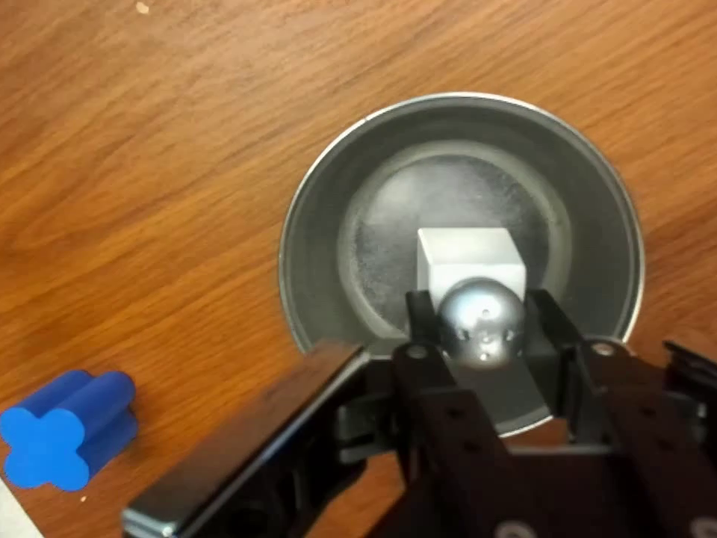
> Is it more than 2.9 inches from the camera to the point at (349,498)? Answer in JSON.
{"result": true}
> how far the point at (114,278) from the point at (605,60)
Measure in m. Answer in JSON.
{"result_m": 0.229}
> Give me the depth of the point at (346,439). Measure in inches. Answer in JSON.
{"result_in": 4.1}
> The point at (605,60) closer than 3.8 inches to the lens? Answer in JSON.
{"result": false}
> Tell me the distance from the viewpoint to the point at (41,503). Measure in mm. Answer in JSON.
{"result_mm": 291}
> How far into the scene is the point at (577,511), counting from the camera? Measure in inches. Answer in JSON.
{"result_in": 3.2}
